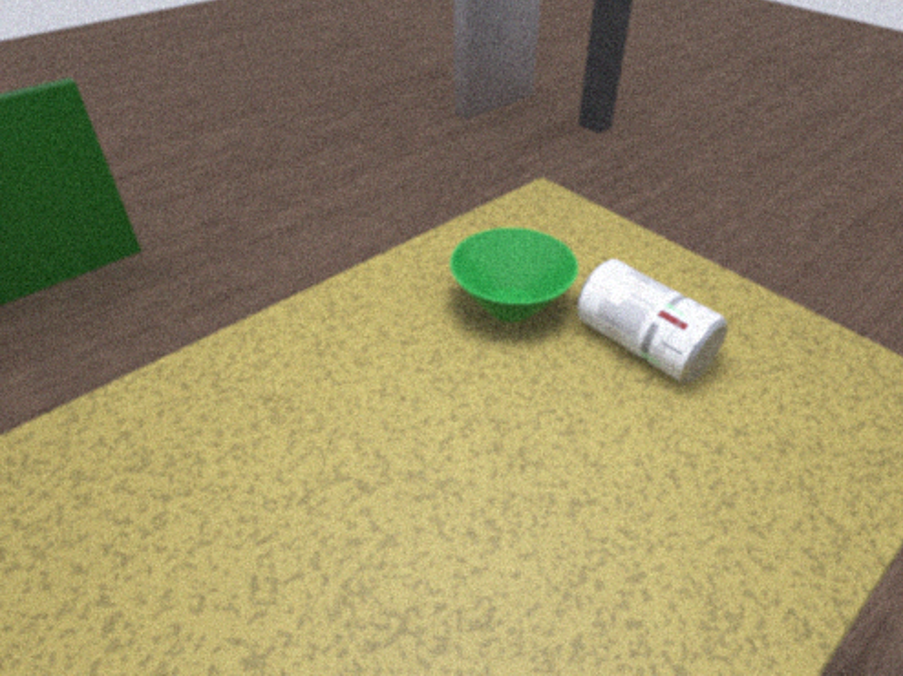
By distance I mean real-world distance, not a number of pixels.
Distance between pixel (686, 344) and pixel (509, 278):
0.200m
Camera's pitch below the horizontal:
43°
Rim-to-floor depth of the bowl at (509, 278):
0.050m
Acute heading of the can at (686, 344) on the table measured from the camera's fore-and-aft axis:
42°
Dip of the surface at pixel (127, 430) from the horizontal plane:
0°
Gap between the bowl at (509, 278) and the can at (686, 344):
0.009m
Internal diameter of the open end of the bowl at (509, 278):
0.117m
